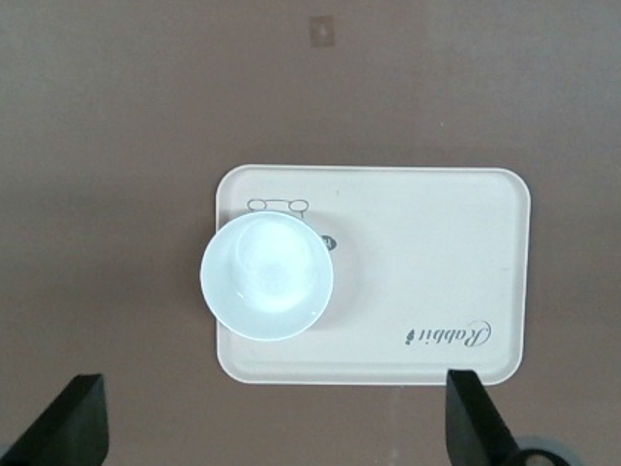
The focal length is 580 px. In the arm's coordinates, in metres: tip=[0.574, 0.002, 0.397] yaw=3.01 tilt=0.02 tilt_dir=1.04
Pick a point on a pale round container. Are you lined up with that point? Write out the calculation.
Pale round container: pixel (266, 274)
Going straight down, the gripper lands at: (308, 186)
Gap right in the picture ≈ -0.042 m
Gap up in the picture ≈ -0.082 m
Picture right, in the arm's axes = (cos(yaw), sin(yaw)) = (cos(3.01), sin(3.01)) = (-0.991, 0.131)
Picture up, in the arm's axes = (-sin(yaw), cos(yaw)) = (-0.131, -0.991)
Move = gap right · picture right + gap up · picture up = -0.042 · (-0.991, 0.131) + (-0.082) · (-0.131, -0.991) = (0.052, 0.076) m
Goal = tip + move = (0.574, 0.002) + (0.052, 0.076) = (0.626, 0.078) m
Length of the move = √(0.052² + 0.076²) = 0.092 m
Lined up (within 0.02 m)? 0.092 ≥ 0.02, so no
